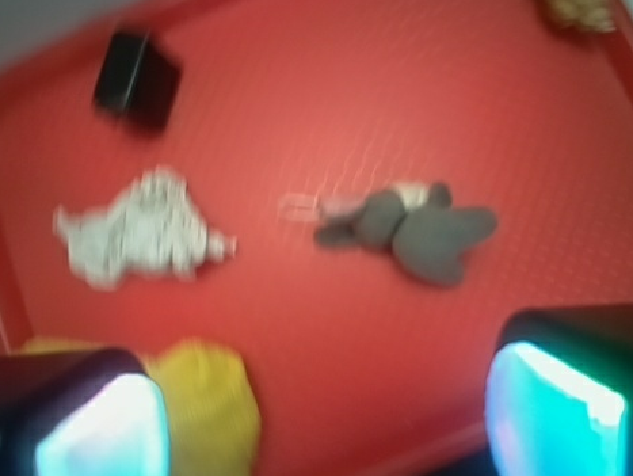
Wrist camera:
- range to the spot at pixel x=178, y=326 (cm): 25
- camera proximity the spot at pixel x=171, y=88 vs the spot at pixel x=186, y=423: spot at pixel x=186, y=423
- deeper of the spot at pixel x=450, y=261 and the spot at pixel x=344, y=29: spot at pixel x=344, y=29
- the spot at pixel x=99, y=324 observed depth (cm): 25
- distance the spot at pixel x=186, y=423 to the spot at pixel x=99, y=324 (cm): 9
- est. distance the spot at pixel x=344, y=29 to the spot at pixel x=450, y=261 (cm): 15
